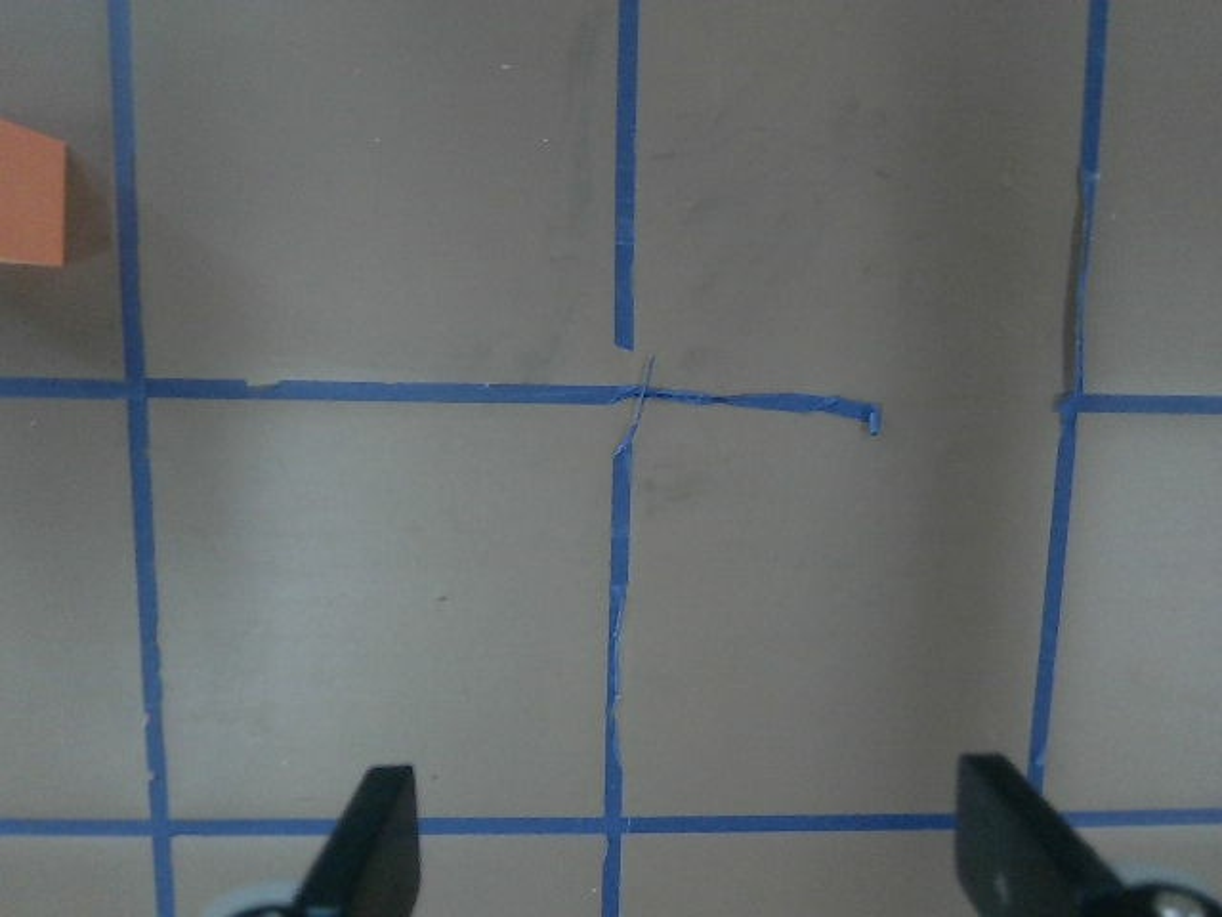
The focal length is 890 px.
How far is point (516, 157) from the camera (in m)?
0.436
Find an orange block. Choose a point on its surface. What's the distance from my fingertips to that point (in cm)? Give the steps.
Where the fingertips would meet: at (680, 781), depth ≈ 16.0 cm
Orange block: at (31, 157), depth ≈ 39.8 cm
Ahead = object depth − fingertip depth = 39.8 − 16.0 = 23.8 cm
Right of the fingertips ≈ -27.5 cm
Down from the fingertips ≈ -19.5 cm
Distance = √(ahead² + right² + down²) = √(23.8² + (-27.5)² + (-19.5)²) = 41.3 cm
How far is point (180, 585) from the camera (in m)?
0.453
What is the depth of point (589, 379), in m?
0.452
